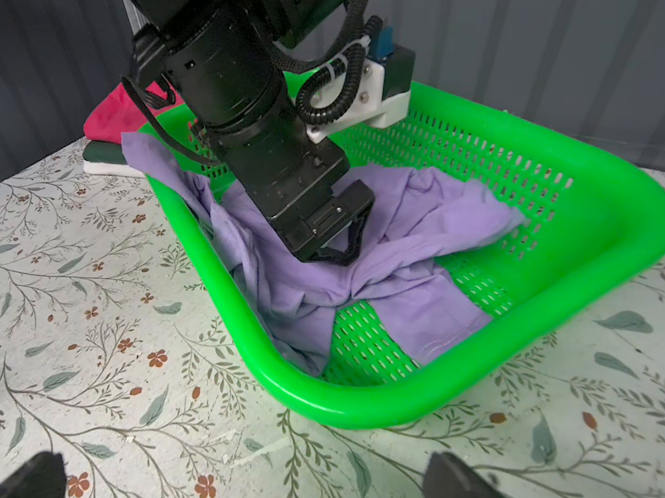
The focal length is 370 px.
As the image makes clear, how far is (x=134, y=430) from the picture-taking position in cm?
23.9

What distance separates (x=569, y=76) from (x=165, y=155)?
16.91 inches

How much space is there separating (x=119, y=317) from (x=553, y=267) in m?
0.35

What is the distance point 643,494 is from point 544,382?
0.212 feet

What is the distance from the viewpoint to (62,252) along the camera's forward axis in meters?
0.37

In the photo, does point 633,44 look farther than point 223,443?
Yes

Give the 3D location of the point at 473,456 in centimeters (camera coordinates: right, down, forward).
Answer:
(8.0, 11.7, 24.6)

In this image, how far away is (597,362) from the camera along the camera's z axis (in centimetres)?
29.5

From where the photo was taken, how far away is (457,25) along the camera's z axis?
1.585ft

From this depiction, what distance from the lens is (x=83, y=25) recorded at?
1.937ft

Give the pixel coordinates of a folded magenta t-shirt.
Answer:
(113, 115)

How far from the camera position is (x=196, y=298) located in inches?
12.81

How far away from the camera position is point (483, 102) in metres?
0.52

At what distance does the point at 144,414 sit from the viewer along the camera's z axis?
0.812 feet

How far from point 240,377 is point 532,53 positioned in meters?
0.45

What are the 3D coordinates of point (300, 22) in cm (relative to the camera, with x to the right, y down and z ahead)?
(-1.9, -11.4, 20.5)

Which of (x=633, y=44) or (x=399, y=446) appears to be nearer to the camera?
(x=399, y=446)

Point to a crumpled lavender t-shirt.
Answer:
(412,224)

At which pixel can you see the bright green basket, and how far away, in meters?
[366,401], 0.163 meters

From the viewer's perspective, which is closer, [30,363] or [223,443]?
[223,443]
